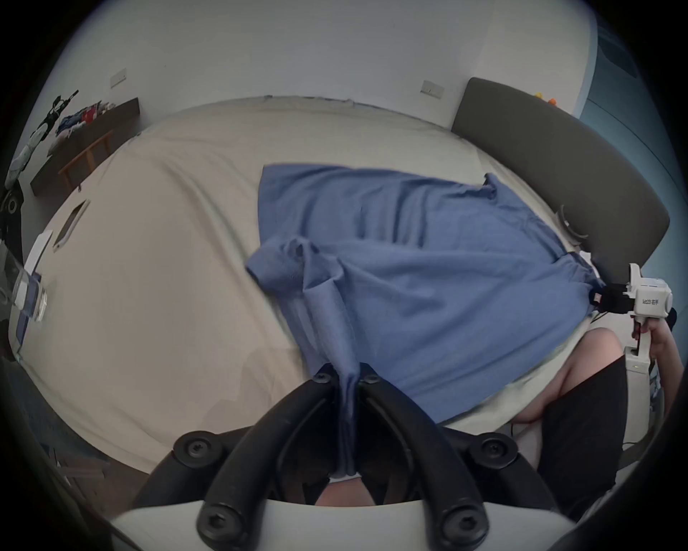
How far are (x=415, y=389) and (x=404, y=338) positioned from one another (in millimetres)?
40

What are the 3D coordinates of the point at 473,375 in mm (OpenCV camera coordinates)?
(109, 83, 137)

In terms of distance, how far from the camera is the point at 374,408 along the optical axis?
0.07 meters

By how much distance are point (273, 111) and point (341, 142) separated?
43.1 centimetres

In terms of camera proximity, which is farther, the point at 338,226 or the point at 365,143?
the point at 365,143

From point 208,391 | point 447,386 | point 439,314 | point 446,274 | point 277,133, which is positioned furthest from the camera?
point 277,133

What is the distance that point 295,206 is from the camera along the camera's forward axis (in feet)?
0.72

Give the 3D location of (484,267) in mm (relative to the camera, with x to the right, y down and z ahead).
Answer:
(160, -11, 199)

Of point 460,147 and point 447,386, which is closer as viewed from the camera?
point 447,386

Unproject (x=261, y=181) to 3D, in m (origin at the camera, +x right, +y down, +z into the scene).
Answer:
(-0.113, -0.129, 0.244)

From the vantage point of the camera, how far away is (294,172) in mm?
260

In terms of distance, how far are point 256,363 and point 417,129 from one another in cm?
99.1

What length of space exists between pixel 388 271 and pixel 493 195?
14.96 inches

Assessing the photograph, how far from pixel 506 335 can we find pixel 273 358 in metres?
0.21

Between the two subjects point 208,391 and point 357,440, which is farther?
point 208,391

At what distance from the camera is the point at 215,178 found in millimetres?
243

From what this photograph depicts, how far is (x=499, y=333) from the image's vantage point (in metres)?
0.16

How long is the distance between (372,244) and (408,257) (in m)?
0.04

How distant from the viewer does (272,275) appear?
0.16 metres

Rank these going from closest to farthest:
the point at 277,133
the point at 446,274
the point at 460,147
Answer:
the point at 446,274, the point at 277,133, the point at 460,147

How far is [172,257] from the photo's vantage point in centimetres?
15.8

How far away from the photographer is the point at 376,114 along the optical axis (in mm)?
752

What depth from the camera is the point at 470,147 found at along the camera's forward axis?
789 mm
